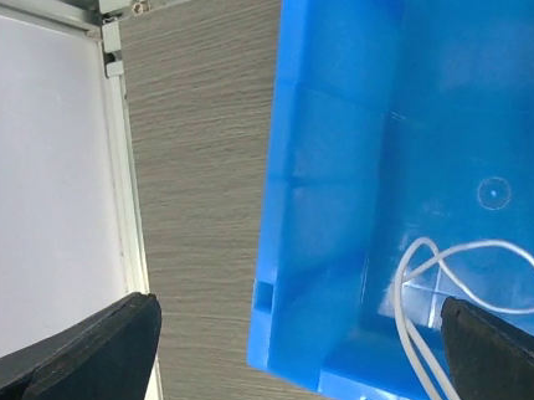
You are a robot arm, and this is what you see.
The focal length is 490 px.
The Euclidean distance from the gripper fingertips to the blue bin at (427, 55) is 17.1 cm.
